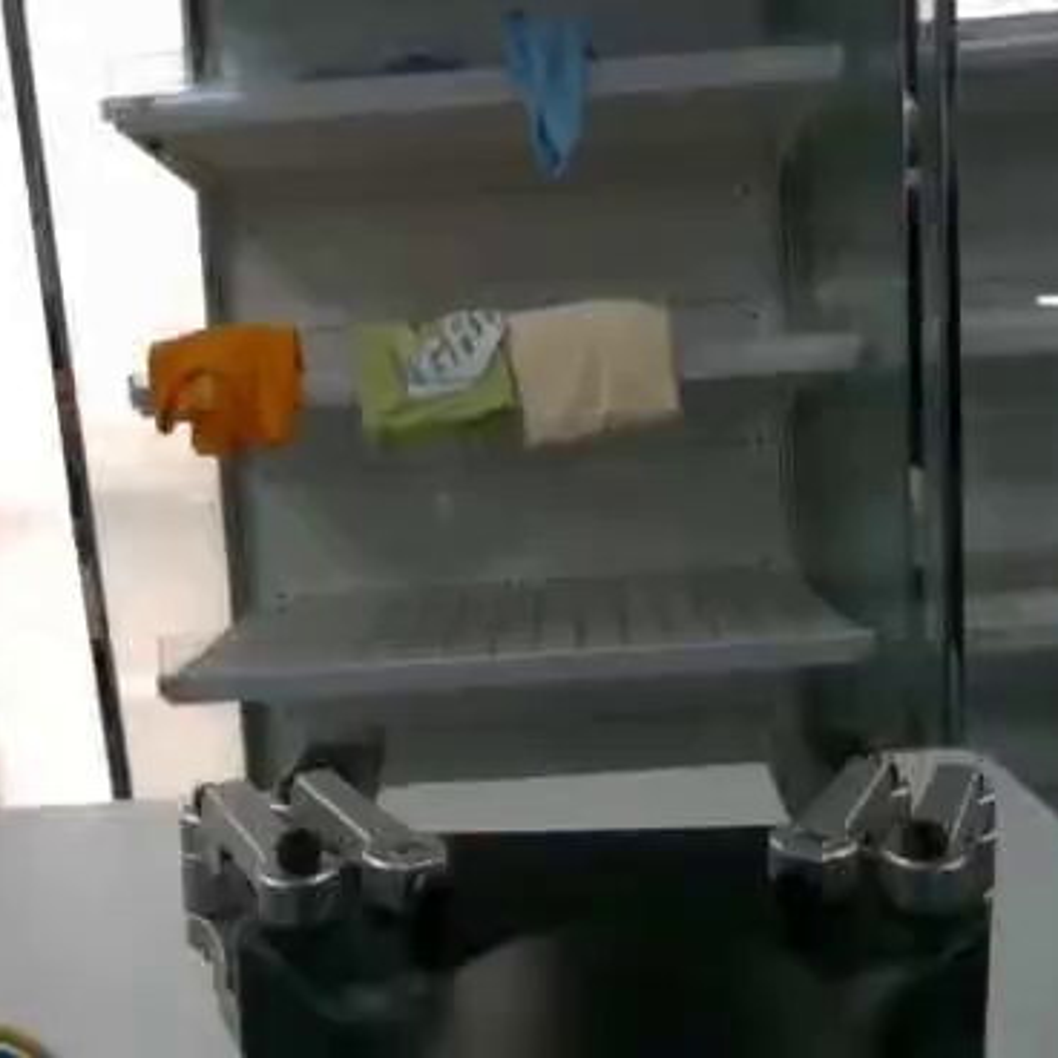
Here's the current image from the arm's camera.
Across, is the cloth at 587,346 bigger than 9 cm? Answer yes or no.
Yes

